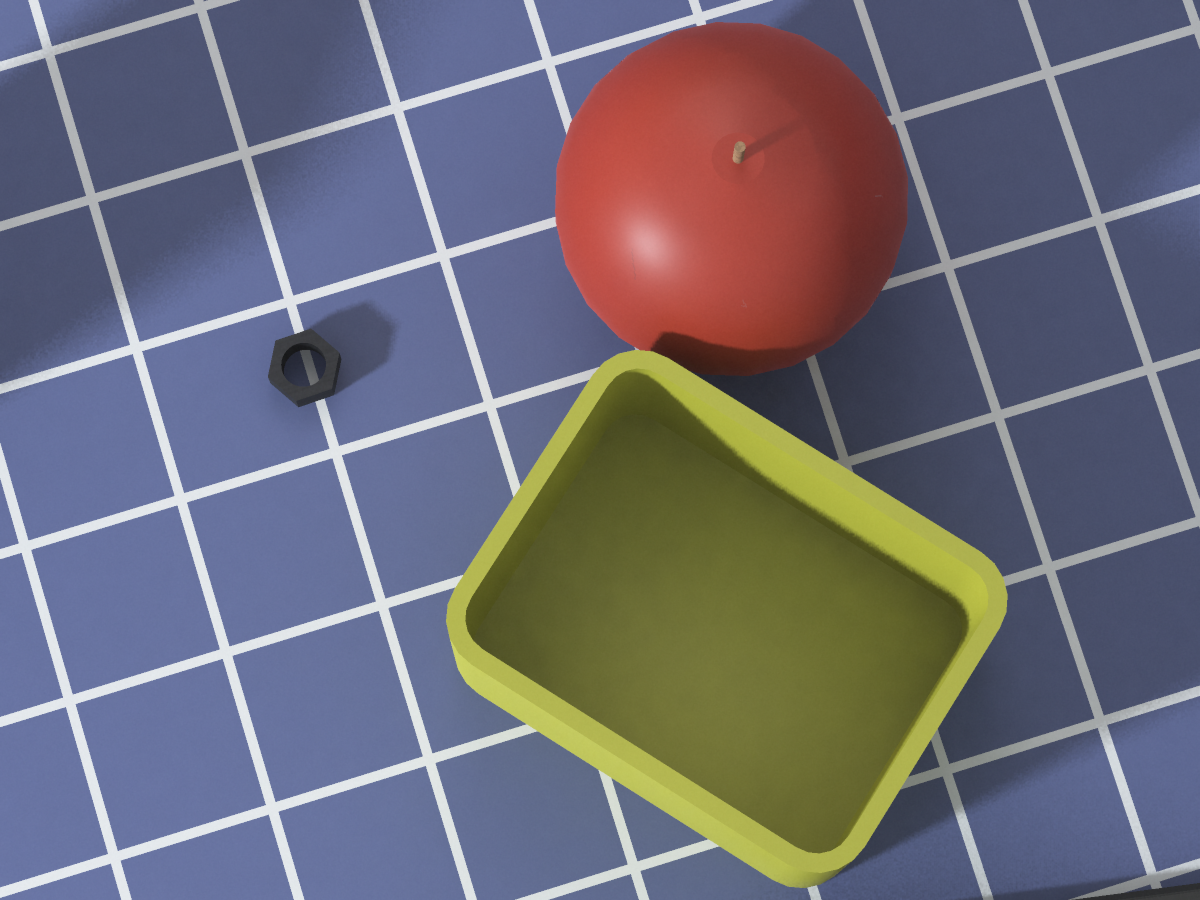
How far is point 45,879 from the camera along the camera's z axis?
2.887ft

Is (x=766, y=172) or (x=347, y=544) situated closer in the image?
(x=766, y=172)

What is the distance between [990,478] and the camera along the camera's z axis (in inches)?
35.38

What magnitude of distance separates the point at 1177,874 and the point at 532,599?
170 mm

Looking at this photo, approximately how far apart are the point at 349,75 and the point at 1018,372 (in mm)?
183

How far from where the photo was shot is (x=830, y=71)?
850mm

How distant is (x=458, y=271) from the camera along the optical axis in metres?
0.907

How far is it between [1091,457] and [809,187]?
0.382 ft

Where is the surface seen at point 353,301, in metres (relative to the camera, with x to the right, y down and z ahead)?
(-0.061, -0.037, 0.905)

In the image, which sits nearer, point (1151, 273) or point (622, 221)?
point (622, 221)

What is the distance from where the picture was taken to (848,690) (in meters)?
0.886

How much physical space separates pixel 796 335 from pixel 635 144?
0.058 meters

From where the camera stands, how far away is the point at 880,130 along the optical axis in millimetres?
852

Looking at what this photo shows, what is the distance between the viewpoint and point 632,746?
0.826 meters

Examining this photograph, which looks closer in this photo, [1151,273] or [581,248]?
[581,248]

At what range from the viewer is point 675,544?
892 millimetres

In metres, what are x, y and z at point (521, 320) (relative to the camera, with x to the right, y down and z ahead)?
(-0.019, -0.032, 0.905)
